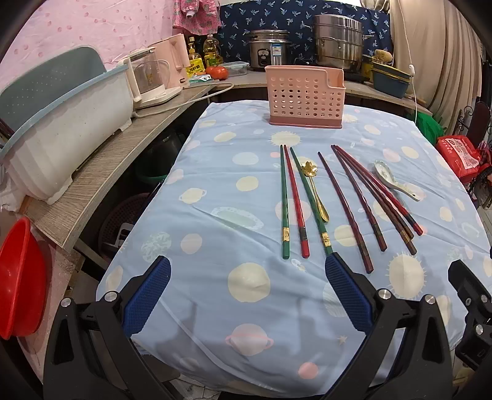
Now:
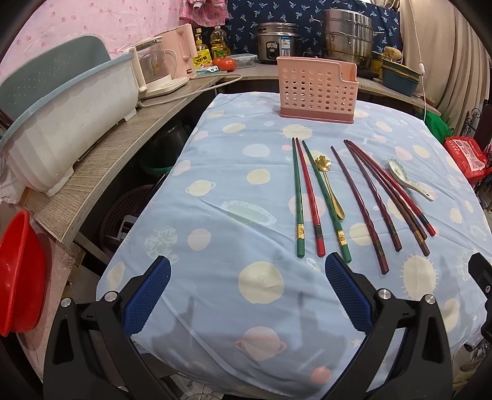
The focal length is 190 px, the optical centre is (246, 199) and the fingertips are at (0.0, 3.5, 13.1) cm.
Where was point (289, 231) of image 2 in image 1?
[275, 234]
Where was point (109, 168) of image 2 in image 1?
[106, 177]
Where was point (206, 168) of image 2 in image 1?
[197, 177]
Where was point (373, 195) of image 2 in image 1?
[359, 198]
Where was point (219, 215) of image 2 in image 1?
[209, 221]
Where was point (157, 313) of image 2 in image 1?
[154, 314]
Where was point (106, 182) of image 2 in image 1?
[104, 191]
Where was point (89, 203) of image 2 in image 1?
[88, 211]
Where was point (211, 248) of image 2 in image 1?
[203, 251]
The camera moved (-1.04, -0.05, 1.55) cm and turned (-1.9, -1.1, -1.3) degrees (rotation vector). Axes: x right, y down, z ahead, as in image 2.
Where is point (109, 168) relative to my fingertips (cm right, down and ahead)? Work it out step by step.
Same point in image 1: (106, 177)
Lens distortion: too large to triangulate
Depth by eye ≈ 24.8 cm
Right of the camera ≈ -22.5 cm
Down from the camera ≈ -5.2 cm
From the fingertips = (right, down, depth) − fingertips = (-22.5, -5.2, 24.8) − (0.0, 3.5, 13.1) = (-22.5, -8.7, 11.7) cm
Between the fingers? no
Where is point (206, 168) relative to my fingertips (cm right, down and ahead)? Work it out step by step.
Same point in image 1: (197, 177)
Lens distortion: small
Without the rotation = (197, 177) rotated by (1.9, 1.1, 1.3) degrees = (201, 170)
Shift in x = 201 − 206 = -5 px, too small to triangulate
Depth by eye ≈ 31.1 cm
Right of the camera ≈ -6.8 cm
Down from the camera ≈ -5.2 cm
From the fingertips = (right, down, depth) − fingertips = (-6.8, -5.2, 31.1) − (0.0, 3.5, 13.1) = (-6.8, -8.7, 18.0) cm
Between the fingers? no
